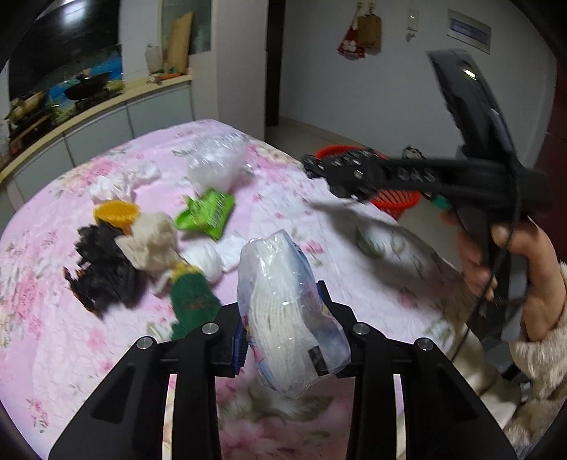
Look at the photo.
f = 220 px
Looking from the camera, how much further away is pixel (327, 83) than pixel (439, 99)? Behind pixel (439, 99), at a greater camera distance, sits pixel (327, 83), by 23.5 in.
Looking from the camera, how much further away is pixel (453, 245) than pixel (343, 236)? Behind pixel (343, 236), at a greater camera distance, sits pixel (453, 245), by 37.0 in.
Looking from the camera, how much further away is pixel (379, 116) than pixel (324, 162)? Behind pixel (324, 162), at a greater camera distance, sits pixel (379, 116), by 56.8 in.
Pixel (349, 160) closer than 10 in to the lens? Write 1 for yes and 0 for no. 1
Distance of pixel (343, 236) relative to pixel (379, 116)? The estimated distance from pixel (343, 236) to pixel (379, 116) is 77.1 in.
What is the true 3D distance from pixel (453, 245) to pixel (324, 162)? The segment joining pixel (453, 245) and pixel (324, 162) has a length of 58.7 in.
